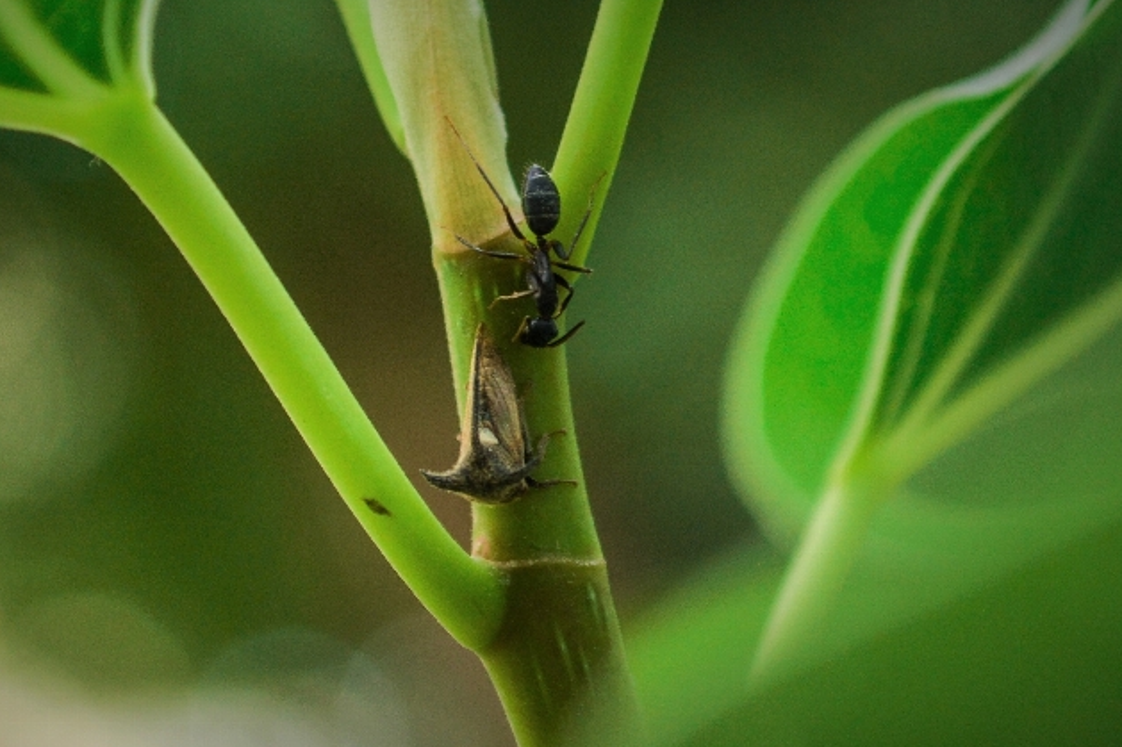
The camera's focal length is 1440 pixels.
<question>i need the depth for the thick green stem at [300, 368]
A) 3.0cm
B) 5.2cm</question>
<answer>B)</answer>
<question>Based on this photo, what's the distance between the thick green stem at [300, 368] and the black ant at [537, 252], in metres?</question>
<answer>0.011m</answer>
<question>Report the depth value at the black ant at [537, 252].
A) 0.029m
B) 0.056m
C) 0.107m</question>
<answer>B)</answer>
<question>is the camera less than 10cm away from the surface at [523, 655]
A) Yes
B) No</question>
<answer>A)</answer>
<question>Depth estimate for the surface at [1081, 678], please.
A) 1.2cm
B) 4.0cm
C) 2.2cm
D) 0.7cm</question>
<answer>B)</answer>
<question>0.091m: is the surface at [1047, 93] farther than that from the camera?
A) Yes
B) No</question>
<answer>B)</answer>
